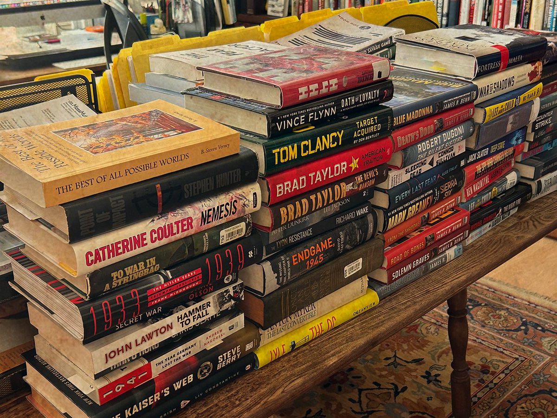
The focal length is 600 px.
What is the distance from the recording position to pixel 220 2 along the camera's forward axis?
2.87 metres

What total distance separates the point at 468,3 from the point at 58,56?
170 cm

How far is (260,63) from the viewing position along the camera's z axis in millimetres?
797

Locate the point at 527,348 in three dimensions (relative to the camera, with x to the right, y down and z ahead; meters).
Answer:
(0.75, 0.42, 1.81)

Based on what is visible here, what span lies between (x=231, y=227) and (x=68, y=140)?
0.65ft

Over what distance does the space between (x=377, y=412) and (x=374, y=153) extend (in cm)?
95

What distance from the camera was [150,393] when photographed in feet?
2.17

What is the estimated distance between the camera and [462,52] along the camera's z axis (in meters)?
1.00

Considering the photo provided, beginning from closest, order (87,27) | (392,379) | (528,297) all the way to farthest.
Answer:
(392,379) < (528,297) < (87,27)

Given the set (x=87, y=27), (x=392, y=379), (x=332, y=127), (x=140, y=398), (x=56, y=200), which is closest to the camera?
(x=56, y=200)

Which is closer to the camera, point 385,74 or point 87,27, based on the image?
point 385,74

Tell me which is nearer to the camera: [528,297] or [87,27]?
[528,297]

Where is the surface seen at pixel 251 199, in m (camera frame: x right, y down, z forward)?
(-0.03, -0.01, 0.70)

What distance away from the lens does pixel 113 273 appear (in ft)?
1.93

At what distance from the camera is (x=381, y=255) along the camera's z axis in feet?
2.99

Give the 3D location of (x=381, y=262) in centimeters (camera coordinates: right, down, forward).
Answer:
(16, 8, 92)

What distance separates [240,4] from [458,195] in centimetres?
227

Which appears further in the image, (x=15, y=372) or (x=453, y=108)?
(x=453, y=108)

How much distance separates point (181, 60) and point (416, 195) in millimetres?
418

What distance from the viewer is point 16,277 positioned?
668 millimetres

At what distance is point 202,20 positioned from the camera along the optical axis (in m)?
2.84

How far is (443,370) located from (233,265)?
120cm

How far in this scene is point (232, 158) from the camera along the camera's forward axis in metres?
0.68
